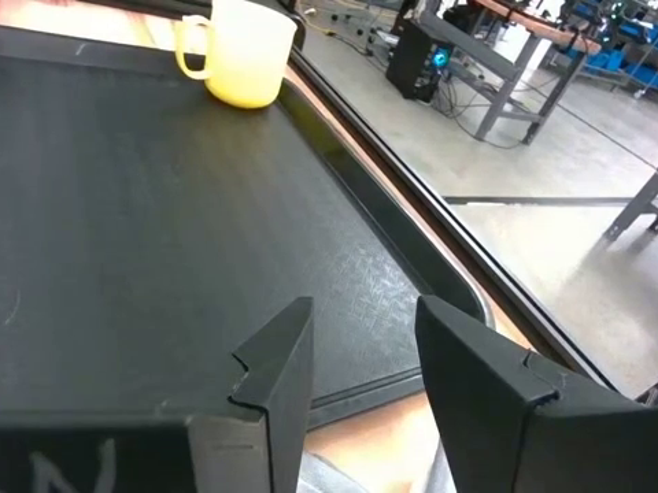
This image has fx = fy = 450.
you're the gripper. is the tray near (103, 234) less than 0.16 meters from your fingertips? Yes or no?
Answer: no
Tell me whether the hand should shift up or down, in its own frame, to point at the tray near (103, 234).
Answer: down
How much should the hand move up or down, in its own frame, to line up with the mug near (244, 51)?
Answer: 8.3 centimeters up
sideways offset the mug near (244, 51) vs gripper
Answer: 9.9 centimeters left
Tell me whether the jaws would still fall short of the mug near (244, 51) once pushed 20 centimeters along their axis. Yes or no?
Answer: yes
